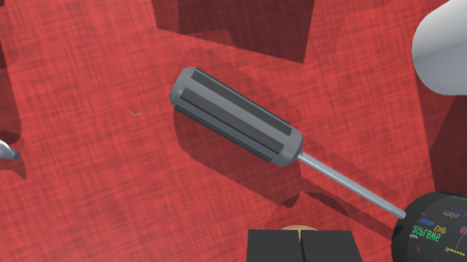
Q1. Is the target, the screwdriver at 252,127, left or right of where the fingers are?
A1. The answer is left.

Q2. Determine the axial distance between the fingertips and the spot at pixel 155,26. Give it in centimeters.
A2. Approx. 11.3 cm.

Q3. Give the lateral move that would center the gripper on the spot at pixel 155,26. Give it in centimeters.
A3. Close to 6.2 cm to the left.

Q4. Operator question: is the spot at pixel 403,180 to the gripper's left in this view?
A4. No.

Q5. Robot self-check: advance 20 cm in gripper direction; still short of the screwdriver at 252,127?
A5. No.

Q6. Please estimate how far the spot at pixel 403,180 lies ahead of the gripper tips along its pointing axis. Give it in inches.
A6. 4.8 in or so.

